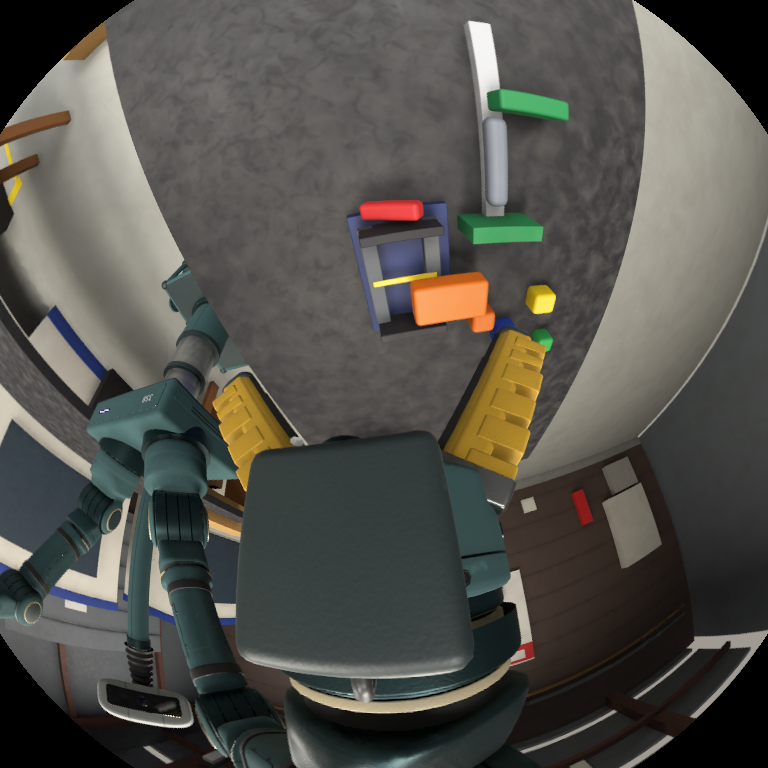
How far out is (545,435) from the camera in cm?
312.2

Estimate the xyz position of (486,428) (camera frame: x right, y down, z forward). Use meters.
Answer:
(0.032, 0.014, 0.081)

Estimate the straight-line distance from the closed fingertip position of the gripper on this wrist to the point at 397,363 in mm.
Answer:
532

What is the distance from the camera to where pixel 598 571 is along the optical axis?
9.715 ft

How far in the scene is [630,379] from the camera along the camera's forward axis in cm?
241.5

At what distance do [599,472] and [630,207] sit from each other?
5702 millimetres

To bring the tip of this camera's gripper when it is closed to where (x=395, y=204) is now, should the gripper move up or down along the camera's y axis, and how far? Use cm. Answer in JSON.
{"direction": "up", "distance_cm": 24.0}

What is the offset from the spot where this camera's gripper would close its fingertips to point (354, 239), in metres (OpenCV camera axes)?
(-0.043, -0.225, 0.270)

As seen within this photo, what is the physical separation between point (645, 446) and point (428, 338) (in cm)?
690.5

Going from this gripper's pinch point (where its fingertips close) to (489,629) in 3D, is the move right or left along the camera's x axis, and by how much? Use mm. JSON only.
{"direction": "right", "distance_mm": 26}

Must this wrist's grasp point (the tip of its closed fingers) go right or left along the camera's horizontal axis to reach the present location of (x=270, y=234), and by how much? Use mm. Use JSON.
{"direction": "left", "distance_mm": 186}

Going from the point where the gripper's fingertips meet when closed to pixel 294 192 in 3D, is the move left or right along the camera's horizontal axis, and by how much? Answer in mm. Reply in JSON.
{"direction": "left", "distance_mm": 135}

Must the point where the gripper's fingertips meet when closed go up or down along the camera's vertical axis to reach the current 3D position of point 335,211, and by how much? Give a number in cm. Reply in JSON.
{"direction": "up", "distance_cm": 26.9}

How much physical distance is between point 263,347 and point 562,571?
208.44 inches

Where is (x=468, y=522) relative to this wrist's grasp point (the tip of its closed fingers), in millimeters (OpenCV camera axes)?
(24, 38, -75)

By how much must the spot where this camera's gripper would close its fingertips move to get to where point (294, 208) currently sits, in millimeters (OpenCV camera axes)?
(-138, -274, 233)

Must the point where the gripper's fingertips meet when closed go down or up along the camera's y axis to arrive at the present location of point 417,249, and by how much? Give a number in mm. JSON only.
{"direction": "up", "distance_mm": 219}

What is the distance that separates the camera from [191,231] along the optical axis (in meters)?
0.349

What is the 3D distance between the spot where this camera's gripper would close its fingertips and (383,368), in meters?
0.539

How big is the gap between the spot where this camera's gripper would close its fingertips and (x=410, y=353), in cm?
51.7
